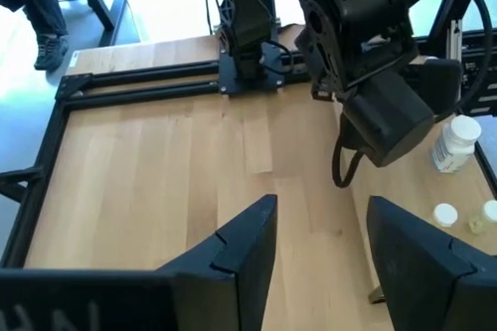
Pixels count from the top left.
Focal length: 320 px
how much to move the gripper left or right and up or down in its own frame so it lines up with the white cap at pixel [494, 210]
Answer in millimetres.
To center the white cap at pixel [494, 210] on the tool axis, the gripper moves 232 millimeters to the right and 141 millimeters down.
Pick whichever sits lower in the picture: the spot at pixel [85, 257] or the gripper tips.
In the picture, the spot at pixel [85, 257] appears lower than the gripper tips.
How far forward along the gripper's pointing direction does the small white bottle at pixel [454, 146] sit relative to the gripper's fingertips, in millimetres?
Approximately 309 millimeters.
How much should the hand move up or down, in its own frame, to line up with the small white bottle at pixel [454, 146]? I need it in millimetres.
The TCP, moving up or down in the gripper frame to center on the small white bottle at pixel [454, 146], needs to go 81 millimeters down.
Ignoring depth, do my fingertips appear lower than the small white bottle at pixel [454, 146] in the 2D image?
Yes.
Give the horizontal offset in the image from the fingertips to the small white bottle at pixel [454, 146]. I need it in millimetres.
For the small white bottle at pixel [454, 146]: 201 millimeters to the right.
